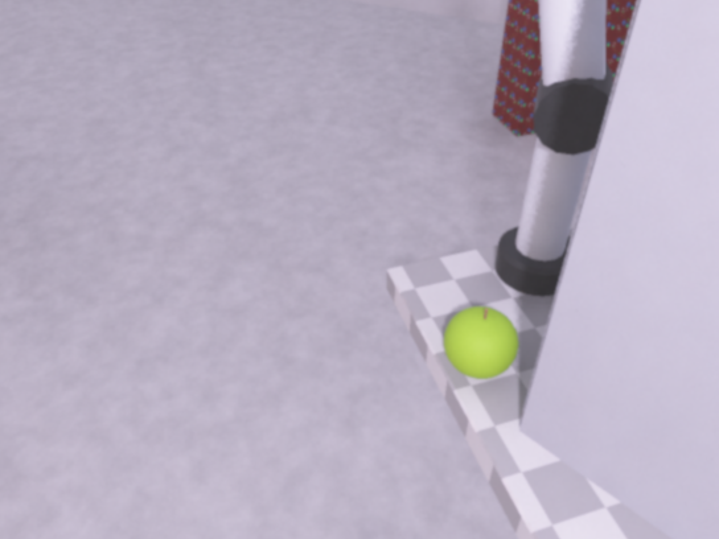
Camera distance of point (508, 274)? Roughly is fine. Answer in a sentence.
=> The range from the camera to point (508, 274) is 59 cm.
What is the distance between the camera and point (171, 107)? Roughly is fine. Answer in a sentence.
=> The depth of point (171, 107) is 240 cm.
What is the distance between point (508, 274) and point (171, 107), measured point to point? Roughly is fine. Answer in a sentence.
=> A straight line from point (508, 274) to point (171, 107) would be 213 cm long.
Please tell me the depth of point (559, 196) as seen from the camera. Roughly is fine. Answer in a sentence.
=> Point (559, 196) sits 53 cm from the camera.
